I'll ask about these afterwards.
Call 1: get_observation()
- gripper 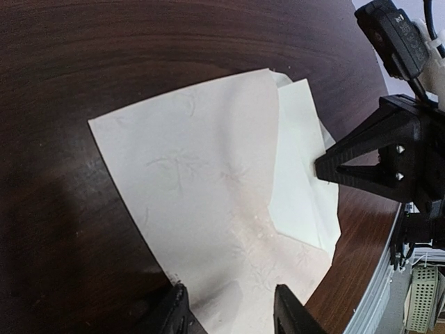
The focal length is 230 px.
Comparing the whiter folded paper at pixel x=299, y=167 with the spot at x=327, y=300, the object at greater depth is the spot at x=327, y=300.
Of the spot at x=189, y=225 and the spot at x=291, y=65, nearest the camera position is the spot at x=189, y=225.
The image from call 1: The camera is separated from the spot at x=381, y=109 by 0.145 m.
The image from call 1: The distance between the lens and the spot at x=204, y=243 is 0.104 m.
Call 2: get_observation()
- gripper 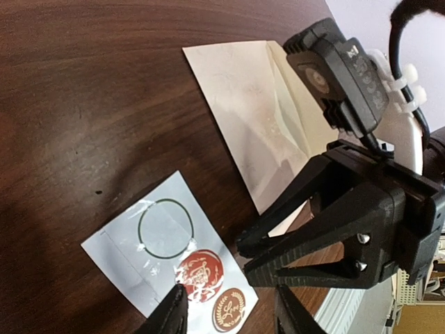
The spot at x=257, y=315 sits 0.159 m from the camera.
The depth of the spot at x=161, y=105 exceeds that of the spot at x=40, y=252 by 0.051 m.
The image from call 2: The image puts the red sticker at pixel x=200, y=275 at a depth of 0.131 m.
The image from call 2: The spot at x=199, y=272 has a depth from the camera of 0.130 m.
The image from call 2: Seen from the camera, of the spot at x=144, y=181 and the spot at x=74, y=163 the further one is the spot at x=144, y=181.
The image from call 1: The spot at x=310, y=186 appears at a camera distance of 0.159 m.
